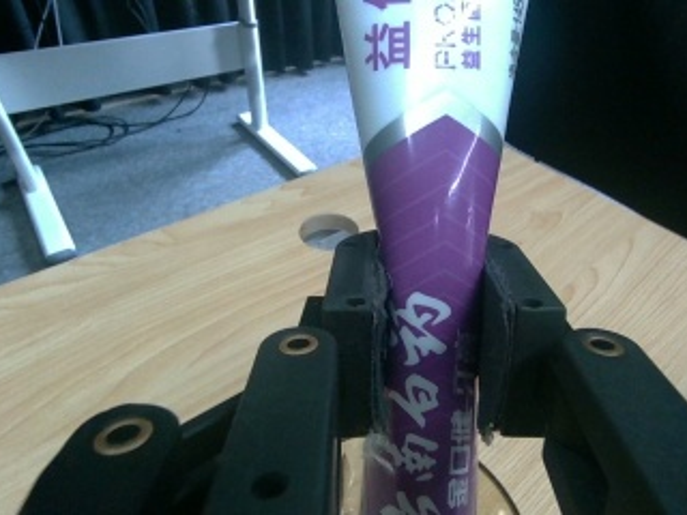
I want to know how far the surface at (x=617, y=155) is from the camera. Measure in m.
1.180 metres

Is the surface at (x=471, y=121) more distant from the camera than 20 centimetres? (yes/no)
no

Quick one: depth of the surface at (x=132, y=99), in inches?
75.7 inches

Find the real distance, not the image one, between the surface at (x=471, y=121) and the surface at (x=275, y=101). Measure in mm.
2008 millimetres

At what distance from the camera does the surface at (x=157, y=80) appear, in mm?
1463 millimetres

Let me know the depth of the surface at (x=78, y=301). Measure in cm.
33.2 centimetres

